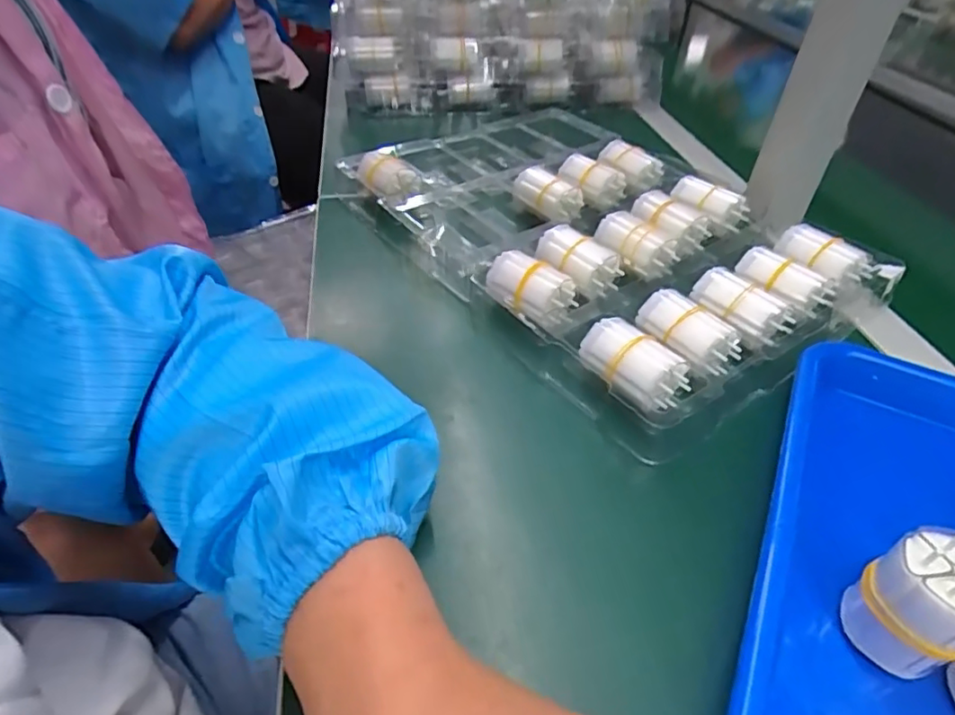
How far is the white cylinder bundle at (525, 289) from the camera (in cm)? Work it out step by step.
Edges: (491, 263), (576, 306)
Physical size ≈ 6.8 cm
Size in the image = √((576 − 491)² + (306 − 263)²) = 95 px
Focal length ≈ 570 px
Distance = focal length × physical size ÷ size in the image = 570 × 6.8 ÷ 95 = 40.8 cm
